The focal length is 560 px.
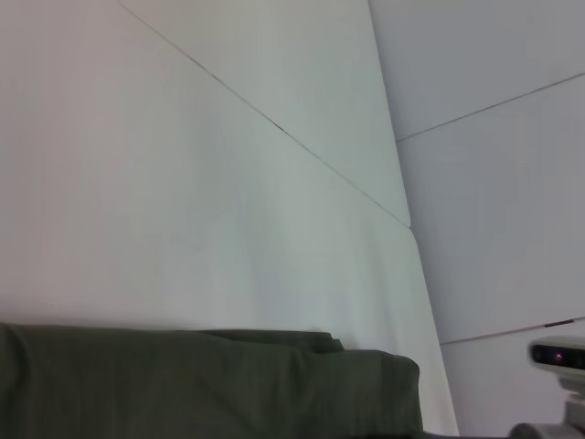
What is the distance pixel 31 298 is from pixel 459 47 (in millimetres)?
948

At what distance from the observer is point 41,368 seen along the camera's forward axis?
0.226 m

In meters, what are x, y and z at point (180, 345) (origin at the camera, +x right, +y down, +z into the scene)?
(-0.062, 0.072, 0.328)

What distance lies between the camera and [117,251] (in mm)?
324

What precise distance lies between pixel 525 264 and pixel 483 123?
0.255 meters

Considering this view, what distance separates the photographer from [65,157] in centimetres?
30.9

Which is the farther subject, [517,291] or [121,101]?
[517,291]

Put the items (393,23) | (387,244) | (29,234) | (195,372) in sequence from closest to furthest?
(29,234), (195,372), (387,244), (393,23)

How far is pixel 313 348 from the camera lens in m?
0.505

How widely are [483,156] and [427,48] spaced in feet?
0.810

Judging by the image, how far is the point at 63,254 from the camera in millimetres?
290

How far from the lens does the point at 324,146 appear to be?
0.693m

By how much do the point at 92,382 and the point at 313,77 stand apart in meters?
0.556

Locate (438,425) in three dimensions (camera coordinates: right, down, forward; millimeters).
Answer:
(212, 284, 787)

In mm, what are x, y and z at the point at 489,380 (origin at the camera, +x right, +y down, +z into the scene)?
(322, 249, 892)

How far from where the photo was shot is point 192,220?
39.7cm

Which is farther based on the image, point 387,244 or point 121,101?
point 387,244

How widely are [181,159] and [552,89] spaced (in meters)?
0.755

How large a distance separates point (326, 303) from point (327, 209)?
12.3 cm

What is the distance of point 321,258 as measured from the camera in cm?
58.6

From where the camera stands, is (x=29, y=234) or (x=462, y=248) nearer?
(x=29, y=234)

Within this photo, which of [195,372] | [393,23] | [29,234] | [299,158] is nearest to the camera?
[29,234]

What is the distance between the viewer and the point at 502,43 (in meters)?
0.988
